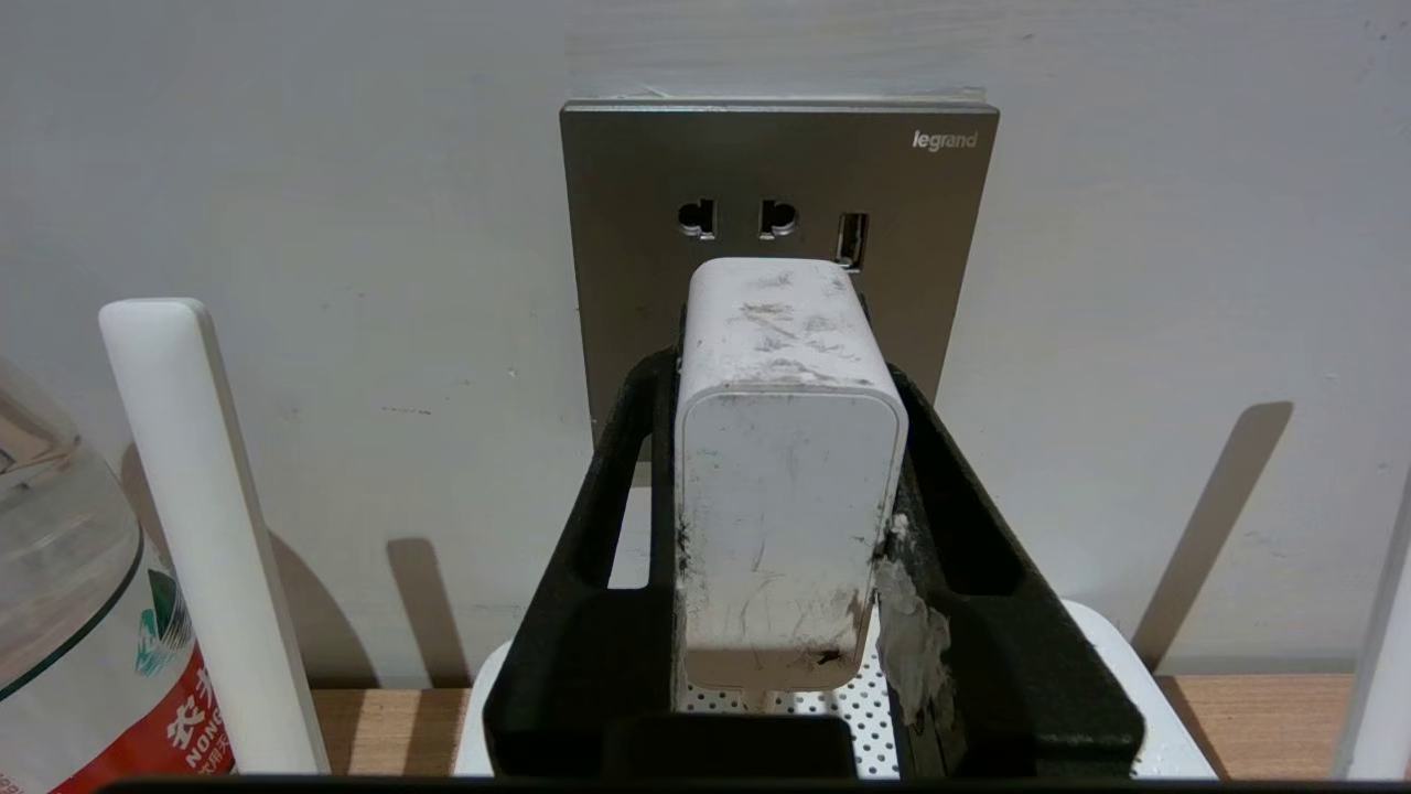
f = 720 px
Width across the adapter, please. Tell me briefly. 30 mm or so.
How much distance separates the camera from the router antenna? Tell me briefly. It's roughly 115 mm from the lens.
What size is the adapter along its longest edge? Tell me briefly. 70 mm.
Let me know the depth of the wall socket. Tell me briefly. I'd estimate 152 mm.
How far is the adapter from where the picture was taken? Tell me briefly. I'd say 94 mm.
